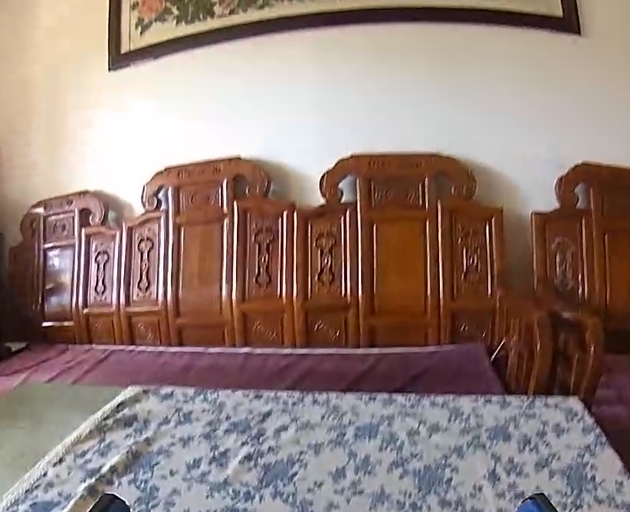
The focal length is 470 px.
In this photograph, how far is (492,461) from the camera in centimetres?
64.2

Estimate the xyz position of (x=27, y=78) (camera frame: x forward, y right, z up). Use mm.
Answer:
(1895, -1370, 957)

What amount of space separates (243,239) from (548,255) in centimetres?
105.9

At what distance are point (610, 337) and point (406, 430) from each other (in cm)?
103.9

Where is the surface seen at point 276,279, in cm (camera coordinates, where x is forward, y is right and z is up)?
(164.4, -13.4, -8.0)

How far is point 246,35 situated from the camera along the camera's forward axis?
166.0 centimetres

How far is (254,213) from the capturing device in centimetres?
168.5

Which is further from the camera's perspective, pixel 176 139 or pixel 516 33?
pixel 176 139

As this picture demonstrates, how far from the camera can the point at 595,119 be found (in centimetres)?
144.1

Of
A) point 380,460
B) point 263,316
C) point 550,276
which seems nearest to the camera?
point 380,460

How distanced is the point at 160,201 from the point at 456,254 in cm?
111.0

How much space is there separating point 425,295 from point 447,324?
121 millimetres

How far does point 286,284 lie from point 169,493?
1.07 meters

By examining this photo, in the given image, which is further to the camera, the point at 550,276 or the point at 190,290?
the point at 190,290

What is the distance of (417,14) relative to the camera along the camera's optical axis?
1525 mm

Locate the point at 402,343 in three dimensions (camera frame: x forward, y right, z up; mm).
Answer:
(1530, 292, -286)

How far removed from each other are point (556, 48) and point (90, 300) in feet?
6.73

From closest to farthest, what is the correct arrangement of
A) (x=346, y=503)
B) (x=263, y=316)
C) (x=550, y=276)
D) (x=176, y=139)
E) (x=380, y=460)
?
(x=346, y=503)
(x=380, y=460)
(x=550, y=276)
(x=263, y=316)
(x=176, y=139)

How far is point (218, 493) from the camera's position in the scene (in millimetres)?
601

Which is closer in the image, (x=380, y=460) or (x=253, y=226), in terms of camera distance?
(x=380, y=460)

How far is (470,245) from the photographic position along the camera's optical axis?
4.977 ft

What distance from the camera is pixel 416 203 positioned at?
5.144ft

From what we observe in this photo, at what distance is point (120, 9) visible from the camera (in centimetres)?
174.0
